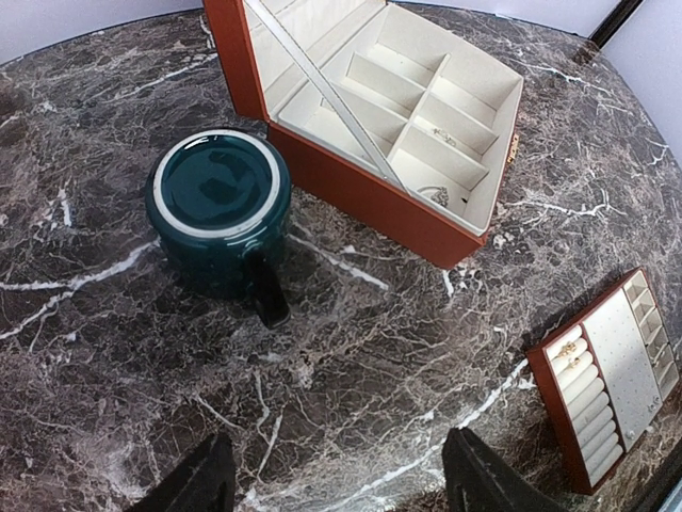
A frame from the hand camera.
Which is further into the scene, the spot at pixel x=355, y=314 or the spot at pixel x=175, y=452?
the spot at pixel x=355, y=314
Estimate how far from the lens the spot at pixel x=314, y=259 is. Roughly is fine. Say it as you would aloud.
twenty-seven centimetres
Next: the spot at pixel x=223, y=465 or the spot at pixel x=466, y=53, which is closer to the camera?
the spot at pixel x=223, y=465
